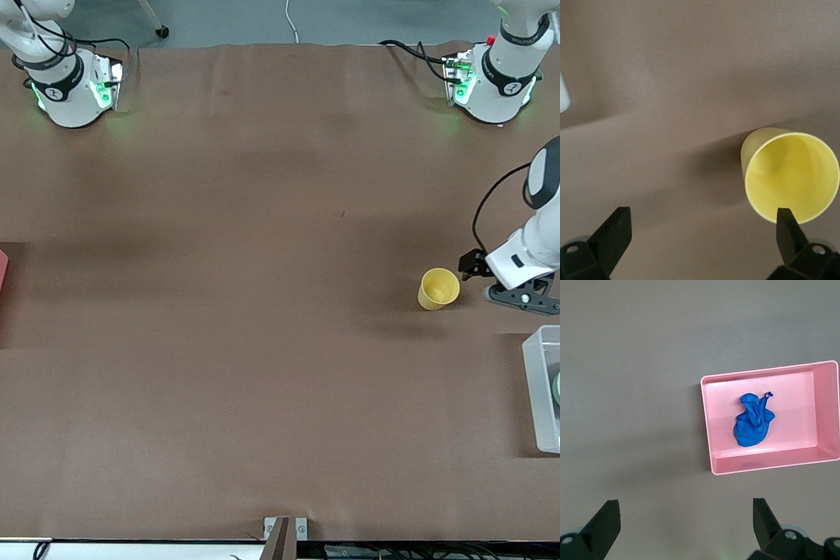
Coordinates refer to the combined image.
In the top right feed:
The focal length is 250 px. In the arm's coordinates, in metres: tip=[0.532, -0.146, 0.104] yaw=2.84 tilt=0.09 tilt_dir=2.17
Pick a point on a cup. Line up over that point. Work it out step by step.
Cup: at (792, 177)
Where the gripper would land: (702, 171)
Gap right in the image ≈ 0.090 m
Gap up in the image ≈ -0.001 m
Image right, in the arm's axes = (cos(yaw), sin(yaw)) = (cos(2.84), sin(2.84)) = (-0.955, 0.297)
Image up, in the arm's axes = (-sin(yaw), cos(yaw)) = (-0.297, -0.955)
Move = gap right · image right + gap up · image up = 0.090 · (-0.955, 0.297) + (-0.001) · (-0.297, -0.955) = (-0.086, 0.028) m
Target = tip + move = (0.532, -0.146) + (-0.086, 0.028) = (0.446, -0.118) m
Distance to move = √((-0.086)² + 0.028²) = 0.090 m
Lined up before moving (within 0.02 m)? 0.090 ≥ 0.02, so no
